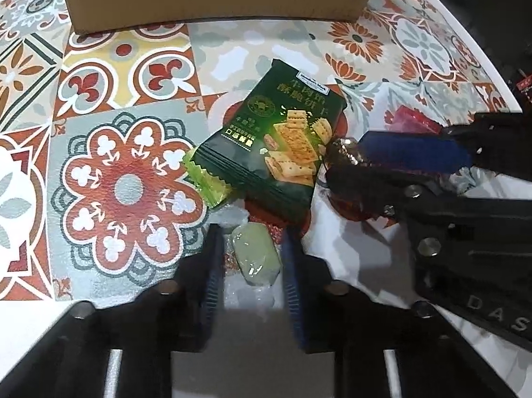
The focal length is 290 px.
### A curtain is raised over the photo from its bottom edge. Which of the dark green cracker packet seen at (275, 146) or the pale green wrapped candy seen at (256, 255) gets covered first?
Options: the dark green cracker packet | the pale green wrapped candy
the pale green wrapped candy

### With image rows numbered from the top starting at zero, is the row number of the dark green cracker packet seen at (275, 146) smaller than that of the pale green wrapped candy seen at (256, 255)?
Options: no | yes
yes

